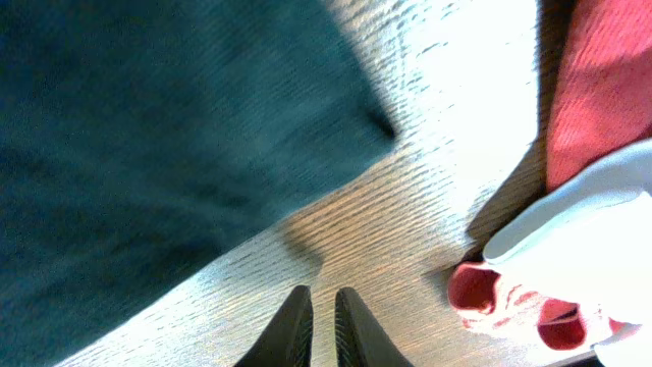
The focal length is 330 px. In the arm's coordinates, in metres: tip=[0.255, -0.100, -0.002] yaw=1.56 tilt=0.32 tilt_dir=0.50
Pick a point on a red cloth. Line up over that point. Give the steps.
Red cloth: pixel (601, 121)
Spot straight below the gripper: (317, 274)
Offset right in the picture ≈ 0.059 m
Offset up in the picture ≈ 0.054 m
Picture right, in the arm's axes = (cos(yaw), sin(yaw)) = (cos(1.56), sin(1.56)) = (0.011, 1.000)
Picture up, in the arm's axes = (-sin(yaw), cos(yaw)) = (-1.000, 0.011)
Move = offset right * picture right + offset up * picture up = 0.059 * (0.011, 1.000) + 0.054 * (-1.000, 0.011) = (-0.053, 0.060) m
New position = tip + move = (0.255, -0.100) + (-0.053, 0.060) = (0.202, -0.040) m
Length of the move = sqrt((-0.053)^2 + 0.060^2) = 0.080 m
Lined up already (within 0.02 m)? 0.080 >= 0.02, so no
